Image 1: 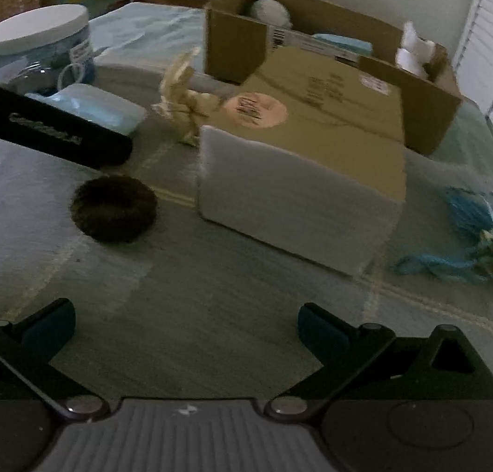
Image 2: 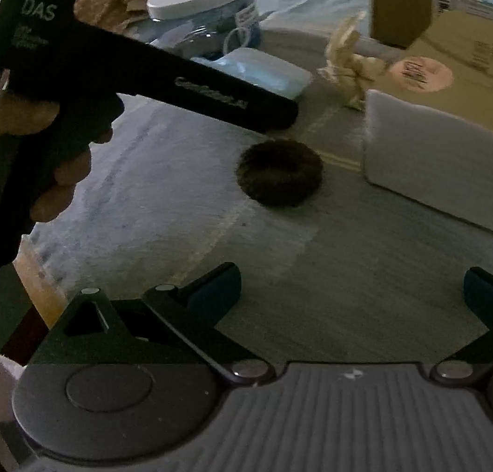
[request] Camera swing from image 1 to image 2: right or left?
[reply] left
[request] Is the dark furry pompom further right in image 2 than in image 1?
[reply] yes
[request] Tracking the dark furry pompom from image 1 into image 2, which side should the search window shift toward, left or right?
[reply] right
